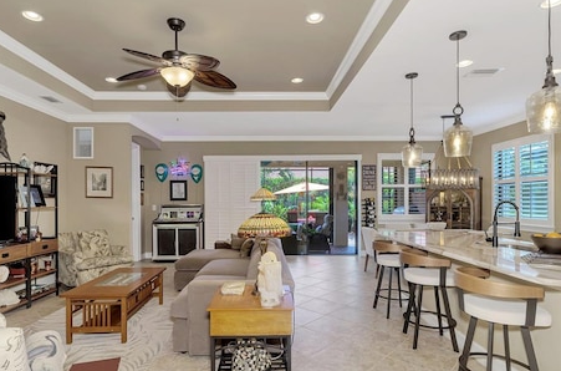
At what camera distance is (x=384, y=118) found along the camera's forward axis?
5.82 meters

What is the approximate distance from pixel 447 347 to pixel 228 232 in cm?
506

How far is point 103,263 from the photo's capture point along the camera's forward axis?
176 inches

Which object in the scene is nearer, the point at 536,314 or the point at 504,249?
the point at 536,314

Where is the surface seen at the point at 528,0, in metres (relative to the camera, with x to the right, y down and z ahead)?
(1.72, -1.29, 2.39)

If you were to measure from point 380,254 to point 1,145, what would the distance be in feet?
16.5

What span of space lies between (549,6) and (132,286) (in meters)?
4.17

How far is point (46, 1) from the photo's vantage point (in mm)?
2671

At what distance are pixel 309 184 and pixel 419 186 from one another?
2972 millimetres

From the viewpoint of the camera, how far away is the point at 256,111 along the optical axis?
17.1 ft

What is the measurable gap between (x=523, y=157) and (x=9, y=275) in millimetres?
8096

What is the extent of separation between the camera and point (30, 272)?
12.5ft

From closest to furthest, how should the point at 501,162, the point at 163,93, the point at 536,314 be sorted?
the point at 536,314 < the point at 163,93 < the point at 501,162

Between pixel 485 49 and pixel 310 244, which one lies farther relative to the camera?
pixel 310 244

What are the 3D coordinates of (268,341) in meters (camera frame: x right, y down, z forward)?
(-0.12, 1.40, 2.80)

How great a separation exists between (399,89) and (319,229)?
500cm

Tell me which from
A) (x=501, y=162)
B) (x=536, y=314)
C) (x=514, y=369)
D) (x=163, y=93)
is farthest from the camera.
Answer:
(x=501, y=162)

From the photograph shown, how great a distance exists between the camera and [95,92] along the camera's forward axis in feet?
16.1

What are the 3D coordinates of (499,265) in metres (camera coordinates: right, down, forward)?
(1.49, 0.55, 2.26)

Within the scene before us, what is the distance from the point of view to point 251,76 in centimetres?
439

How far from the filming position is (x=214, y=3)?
2.73 metres

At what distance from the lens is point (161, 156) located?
723 cm

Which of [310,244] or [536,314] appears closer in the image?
[536,314]
